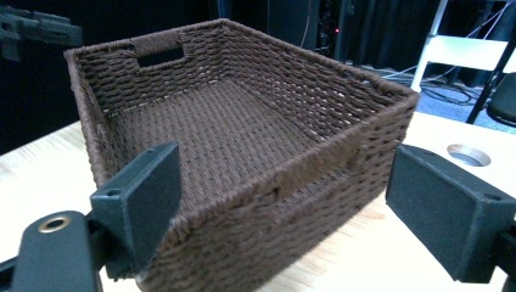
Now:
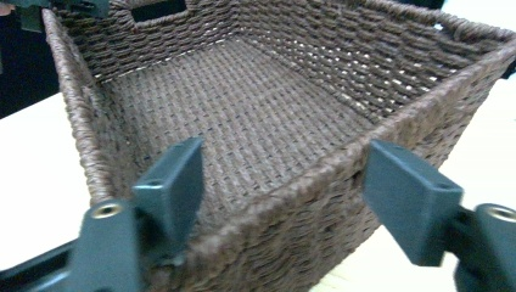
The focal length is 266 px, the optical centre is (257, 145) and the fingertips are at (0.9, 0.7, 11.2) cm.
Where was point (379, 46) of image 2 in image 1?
[332, 94]
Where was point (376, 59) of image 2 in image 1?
[331, 103]
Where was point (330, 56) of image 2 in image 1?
[299, 99]
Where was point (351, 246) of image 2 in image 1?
[295, 252]
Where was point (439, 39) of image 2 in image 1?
[370, 92]
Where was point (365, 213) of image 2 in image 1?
[303, 224]
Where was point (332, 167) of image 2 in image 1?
[251, 184]
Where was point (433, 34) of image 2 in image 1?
[366, 88]
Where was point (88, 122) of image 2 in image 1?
[100, 152]
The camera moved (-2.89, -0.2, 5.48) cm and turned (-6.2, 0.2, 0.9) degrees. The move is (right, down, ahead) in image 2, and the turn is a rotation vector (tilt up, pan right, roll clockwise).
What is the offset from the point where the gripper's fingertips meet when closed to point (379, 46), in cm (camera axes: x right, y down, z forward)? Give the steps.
Same point in image 1: (332, 94)
Lens distortion: small
With the camera's turn undone = (332, 94) rotated by (6.2, -0.2, -0.9) degrees = (332, 62)
Disparity in x = 332 − 379 = -47 px
Pixels from centre = 332 − 257 = 75 px
Depth = (focal length × move right − pixels from centre × move ahead) ÷ disparity = (266 × (-2.89) − 75 × 5.48) ÷ (-47) = (-768.74 − 411) ÷ (-47) = -1179.74 ÷ (-47) = 25.1 cm
Right of the camera = (x − centre x) × depth ÷ focal length = (379 − 257) × 25.1 ÷ 266 = 11.5 cm
Down from the camera = (y − centre y) × depth ÷ focal length = (46 − 145) × 25.1 ÷ 266 = -9.3 cm
From the fingertips = (right, down, depth) − fingertips = (11.5, -9.3, 25.1) − (0.9, 0.7, 11.2) = (10.6, -10.0, 13.9) cm
Would the fingertips close on that exact spot? no
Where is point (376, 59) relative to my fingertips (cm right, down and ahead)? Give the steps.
Same point in image 1: (331, 103)
Lens distortion: small
With the camera's turn undone = (331, 103) rotated by (6.2, -0.2, -0.9) degrees = (331, 72)
Disparity in x = 331 − 376 = -45 px
Pixels from centre = 331 − 257 = 74 px
Depth = (focal length × move right − pixels from centre × move ahead) ÷ disparity = (266 × (-2.89) − 74 × 5.48) ÷ (-45) = (-768.74 − 405.52) ÷ (-45) = -1174.26 ÷ (-45) = 26.1 cm
Right of the camera ≈ 11.8 cm
Down from the camera ≈ -8.6 cm
From the fingertips = (right, down, depth) − fingertips = (11.8, -8.6, 26.1) − (0.9, 0.7, 11.2) = (10.9, -9.3, 14.9) cm
Would the fingertips close on that exact spot? no
